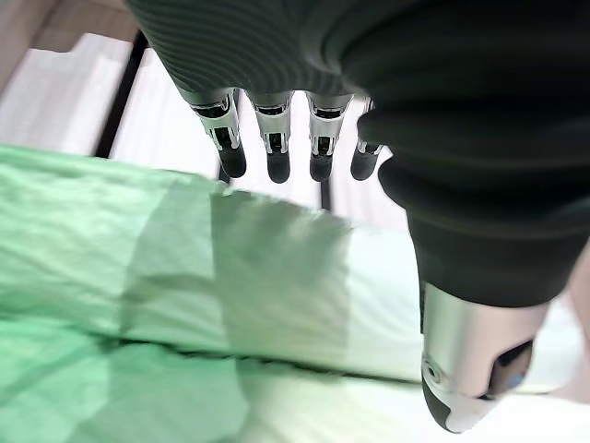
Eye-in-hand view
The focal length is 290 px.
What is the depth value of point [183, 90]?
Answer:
Point [183, 90] sits 3.9 in from the camera.
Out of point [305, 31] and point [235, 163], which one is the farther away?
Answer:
Comparing how far point [305, 31] and point [235, 163] are from the camera, the farther is point [235, 163].
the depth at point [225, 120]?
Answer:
The camera depth at point [225, 120] is 4.9 in.
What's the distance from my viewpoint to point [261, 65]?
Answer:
Point [261, 65] sits 3.1 in from the camera.
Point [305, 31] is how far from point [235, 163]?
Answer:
The direct distance between point [235, 163] and point [305, 31] works out to 3.3 in.
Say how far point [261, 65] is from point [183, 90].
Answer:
Measured in 3D, the distance from point [261, 65] to point [183, 90] is 1.4 in.
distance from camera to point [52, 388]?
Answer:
In camera coordinates, point [52, 388] has a depth of 4.1 in.
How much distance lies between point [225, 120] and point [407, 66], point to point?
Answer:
Taking depth into account, point [225, 120] and point [407, 66] are 3.7 in apart.
